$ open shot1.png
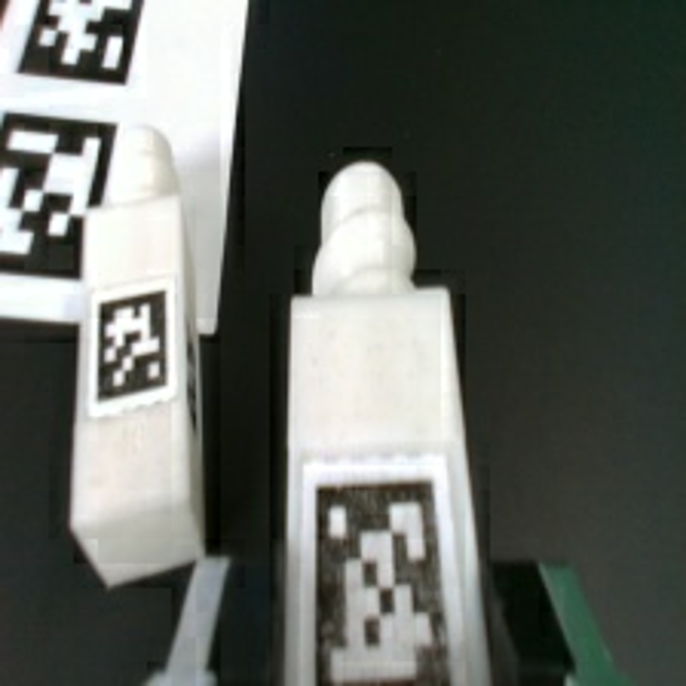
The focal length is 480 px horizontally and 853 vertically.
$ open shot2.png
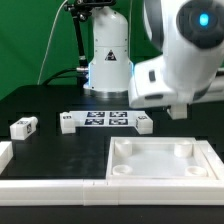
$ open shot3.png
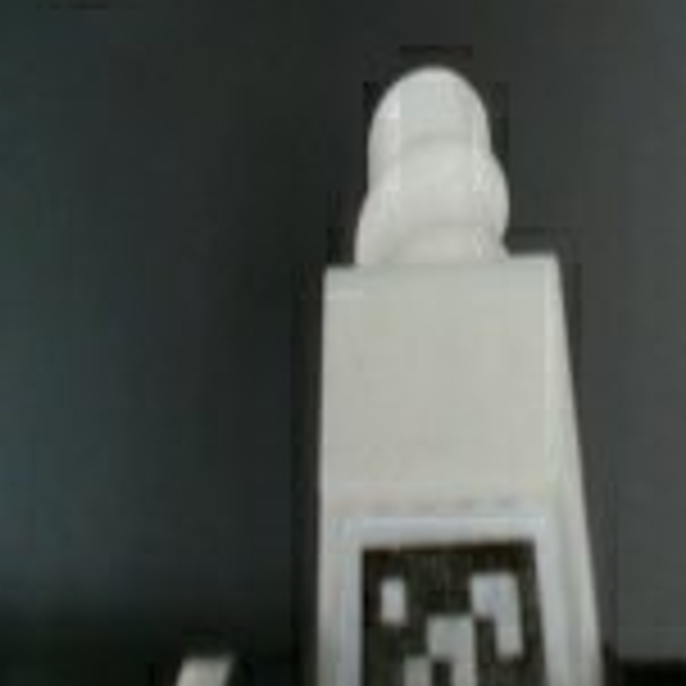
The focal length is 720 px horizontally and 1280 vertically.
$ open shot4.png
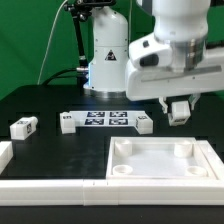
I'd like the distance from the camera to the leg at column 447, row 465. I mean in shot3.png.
8.0 cm

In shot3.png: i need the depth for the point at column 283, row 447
15.8 cm

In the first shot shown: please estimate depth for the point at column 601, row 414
18.2 cm

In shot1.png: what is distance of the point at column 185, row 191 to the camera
19.6 cm

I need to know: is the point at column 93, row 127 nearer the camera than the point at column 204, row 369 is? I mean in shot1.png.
no

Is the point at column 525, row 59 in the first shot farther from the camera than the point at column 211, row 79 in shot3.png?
yes

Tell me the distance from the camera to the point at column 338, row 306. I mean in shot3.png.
8.6 cm

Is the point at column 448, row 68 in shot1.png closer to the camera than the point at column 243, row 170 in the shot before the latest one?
no

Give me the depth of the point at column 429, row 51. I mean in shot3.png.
15.8 cm

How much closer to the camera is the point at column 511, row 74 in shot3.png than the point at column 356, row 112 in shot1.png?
6.3 cm

